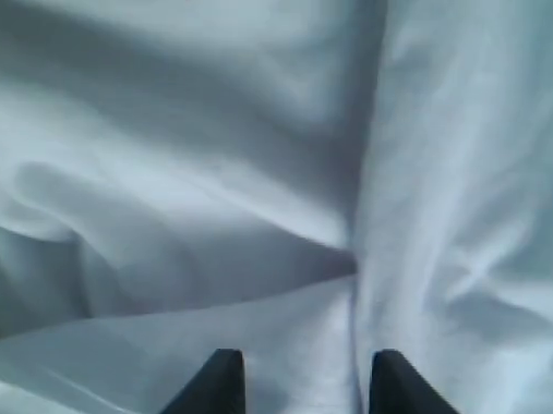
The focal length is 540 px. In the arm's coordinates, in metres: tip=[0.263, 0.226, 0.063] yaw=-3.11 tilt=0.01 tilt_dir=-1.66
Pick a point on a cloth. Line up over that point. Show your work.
Cloth: at (311, 185)
Going straight down, the gripper lands at: (307, 270)
Offset right in the image: about 0.000 m
Offset up in the image: about 0.031 m
Image right, in the arm's axes = (cos(yaw), sin(yaw)) = (cos(-3.11), sin(-3.11)) = (-1.000, -0.032)
Image up, in the arm's axes = (-sin(yaw), cos(yaw)) = (0.032, -1.000)
Move = offset right * image right + offset up * image up = 0.000 * (-1.000, -0.032) + 0.031 * (0.032, -1.000) = (0.001, -0.031) m
New position = tip + move = (0.263, 0.226) + (0.001, -0.031) = (0.264, 0.195) m
Length of the move = sqrt(0.001^2 + (-0.031)^2) = 0.031 m
Lined up before moving (within 0.02 m)? 0.031 >= 0.02, so no
